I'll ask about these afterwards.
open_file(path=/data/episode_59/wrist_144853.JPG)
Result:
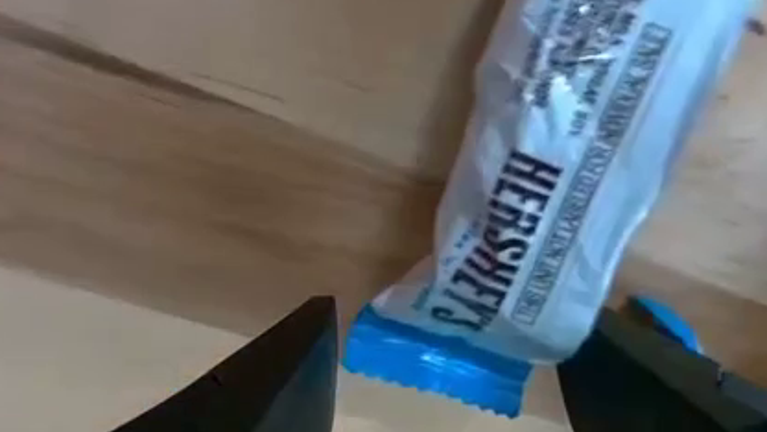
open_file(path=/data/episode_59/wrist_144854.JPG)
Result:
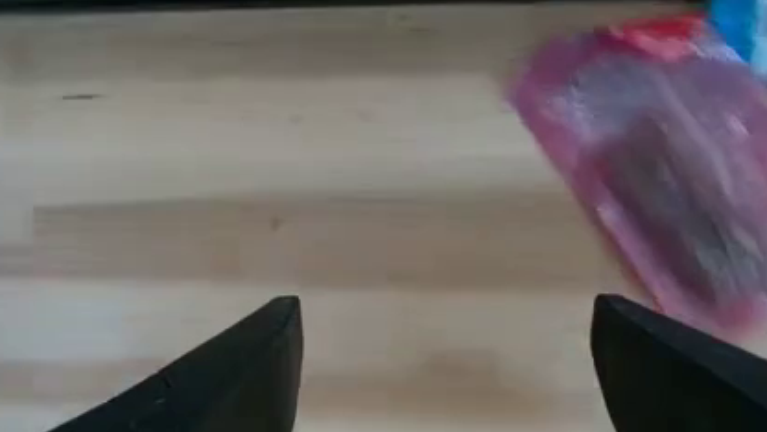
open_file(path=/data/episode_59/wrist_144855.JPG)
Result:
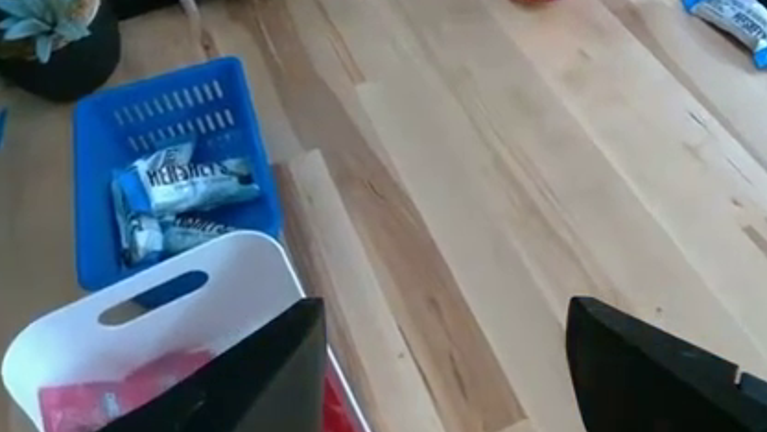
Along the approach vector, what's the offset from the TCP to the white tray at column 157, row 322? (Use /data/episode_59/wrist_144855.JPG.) 7.2 in.
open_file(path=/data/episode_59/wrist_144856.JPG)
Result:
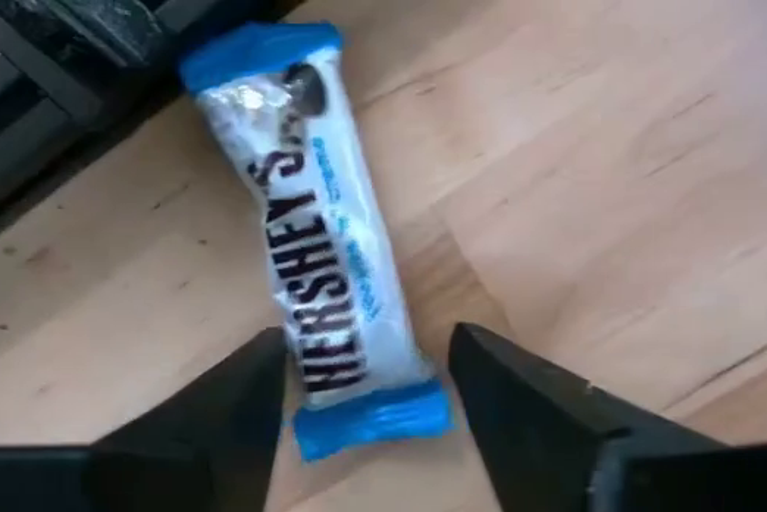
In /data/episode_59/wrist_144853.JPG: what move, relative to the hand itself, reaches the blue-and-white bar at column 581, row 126 0.5 in to the right, then 1.6 in up, then 0.8 in back.
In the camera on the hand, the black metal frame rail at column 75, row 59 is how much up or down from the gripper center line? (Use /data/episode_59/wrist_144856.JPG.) 2.4 in up.
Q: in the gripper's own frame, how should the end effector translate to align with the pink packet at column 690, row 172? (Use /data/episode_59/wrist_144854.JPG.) 3.2 in to the right, then 0.1 in up.
